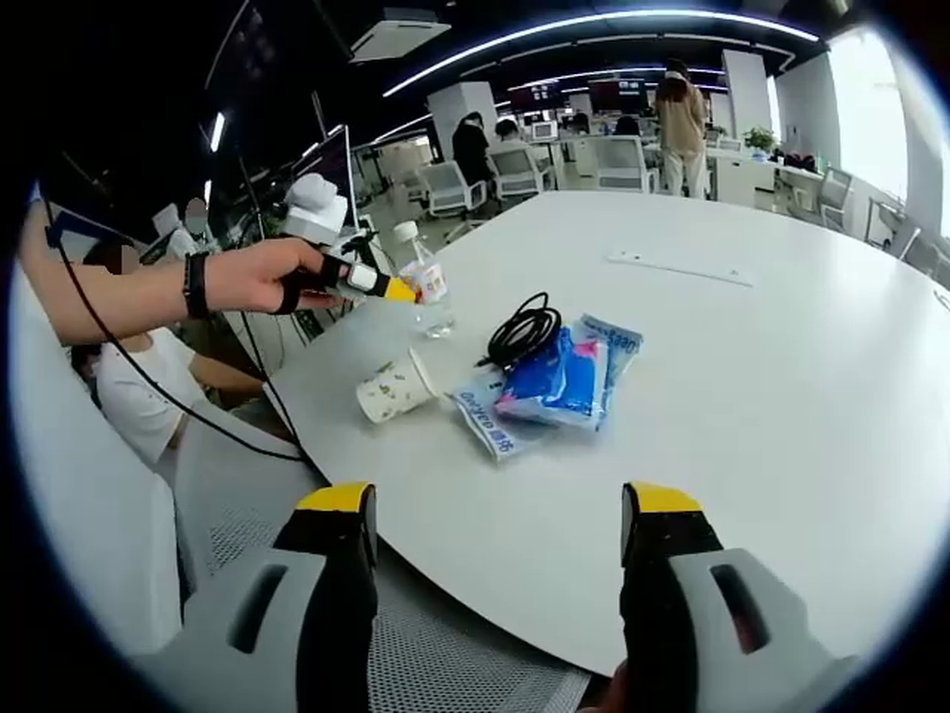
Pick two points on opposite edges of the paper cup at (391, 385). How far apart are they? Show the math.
Actual size ≈ 5.6 cm
Opposite edges: (382, 368), (406, 412)
Size in the image = √((406 − 382)² + (412 − 368)²) = 50 px
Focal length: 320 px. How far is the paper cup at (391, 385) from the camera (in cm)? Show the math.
Distance = focal length × actual size ÷ size in the image = 320 × 5.6 ÷ 50 = 35.8 cm
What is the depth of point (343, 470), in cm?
30.8
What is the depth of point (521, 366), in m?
0.350
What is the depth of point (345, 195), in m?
0.556
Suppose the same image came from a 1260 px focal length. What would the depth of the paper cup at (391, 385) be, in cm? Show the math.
Distance = focal length × actual size ÷ size in the image = 1260 × 5.6 ÷ 50 = 141.1 cm
